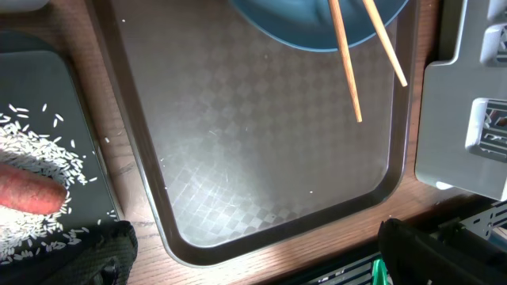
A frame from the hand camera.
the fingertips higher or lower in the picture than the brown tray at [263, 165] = lower
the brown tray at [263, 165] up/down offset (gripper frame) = 0.068 meters down
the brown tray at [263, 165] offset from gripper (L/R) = 0.009 meters right
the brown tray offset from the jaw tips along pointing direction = 0.163 meters
